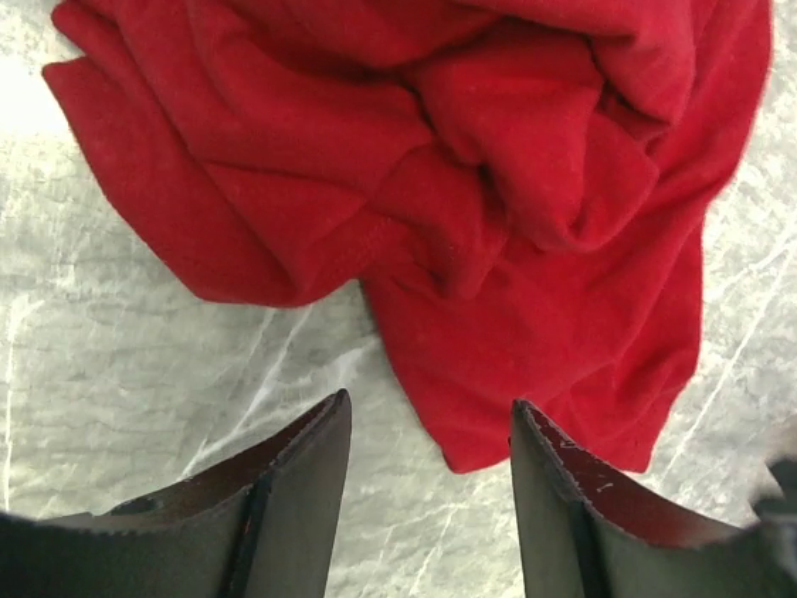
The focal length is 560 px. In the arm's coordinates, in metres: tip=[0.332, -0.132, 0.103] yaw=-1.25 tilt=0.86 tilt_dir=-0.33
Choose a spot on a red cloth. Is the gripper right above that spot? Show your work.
Red cloth: pixel (512, 163)
Where the gripper would land: (308, 344)
Error right in the picture ≈ 0.039 m
Error up in the picture ≈ 0.066 m
Picture right, in the arm's axes = (cos(yaw), sin(yaw)) = (cos(-1.25), sin(-1.25)) = (0.315, -0.949)
Picture up, in the arm's axes = (-sin(yaw), cos(yaw)) = (0.949, 0.315)
Move = error right × picture right + error up × picture up = 0.039 × (0.315, -0.949) + 0.066 × (0.949, 0.315) = (0.075, -0.016) m
Target = tip + move = (0.332, -0.132) + (0.075, -0.016) = (0.407, -0.148) m
Distance to move = √(0.075² + (-0.016)²) = 0.077 m
Lined up (within 0.02 m)? 0.077 ≥ 0.02, so no
